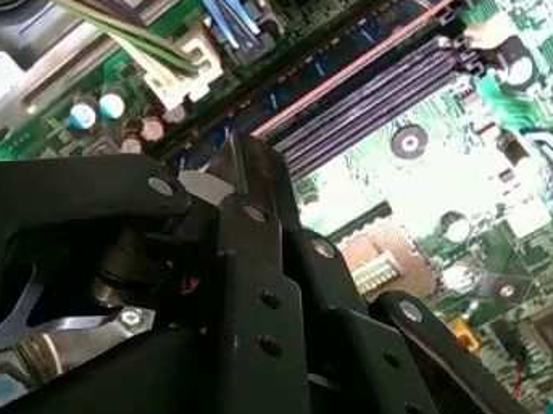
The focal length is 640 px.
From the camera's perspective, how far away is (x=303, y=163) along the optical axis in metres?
0.205

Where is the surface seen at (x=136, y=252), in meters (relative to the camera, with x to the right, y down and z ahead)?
(-0.023, 0.008, 0.105)

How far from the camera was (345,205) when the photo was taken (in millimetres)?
222

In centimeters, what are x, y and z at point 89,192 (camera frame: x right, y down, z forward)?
(-2.9, -0.2, 9.7)

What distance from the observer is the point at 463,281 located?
0.242 m

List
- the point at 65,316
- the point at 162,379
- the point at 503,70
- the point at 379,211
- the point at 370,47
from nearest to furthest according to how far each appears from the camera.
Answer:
the point at 162,379
the point at 65,316
the point at 370,47
the point at 503,70
the point at 379,211

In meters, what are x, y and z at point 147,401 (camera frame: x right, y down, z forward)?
(-0.015, 0.023, 0.073)

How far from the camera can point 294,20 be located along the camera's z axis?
0.618 ft

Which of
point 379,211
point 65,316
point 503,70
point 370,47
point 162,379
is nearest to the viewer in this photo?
point 162,379

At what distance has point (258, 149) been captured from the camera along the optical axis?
0.496ft

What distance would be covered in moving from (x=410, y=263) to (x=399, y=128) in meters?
0.053

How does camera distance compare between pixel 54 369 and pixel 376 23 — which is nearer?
pixel 376 23

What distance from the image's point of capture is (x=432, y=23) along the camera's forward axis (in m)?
0.191

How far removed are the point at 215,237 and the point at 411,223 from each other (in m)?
0.133

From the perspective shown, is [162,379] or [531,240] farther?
[531,240]

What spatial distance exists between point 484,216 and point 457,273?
0.024 meters

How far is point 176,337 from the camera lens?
0.085 meters

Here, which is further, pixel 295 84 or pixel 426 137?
pixel 426 137

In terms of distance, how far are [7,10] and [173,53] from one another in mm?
69

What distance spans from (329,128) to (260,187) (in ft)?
0.231

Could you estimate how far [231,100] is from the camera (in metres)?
0.188

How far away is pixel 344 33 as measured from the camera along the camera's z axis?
0.597 feet

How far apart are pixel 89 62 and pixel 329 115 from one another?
78mm
